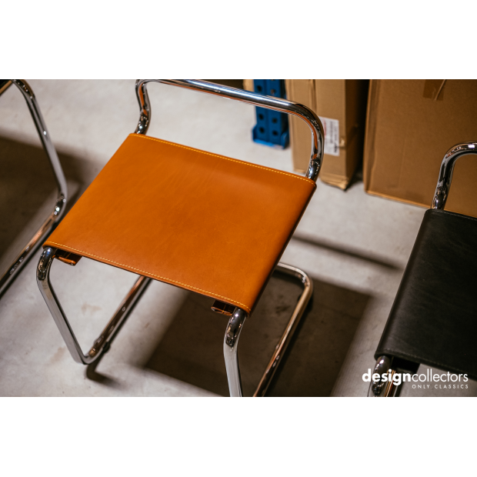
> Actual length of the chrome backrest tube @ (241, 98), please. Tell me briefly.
around 0.44 m
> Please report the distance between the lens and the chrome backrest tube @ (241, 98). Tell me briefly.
1.88 m, roughly.
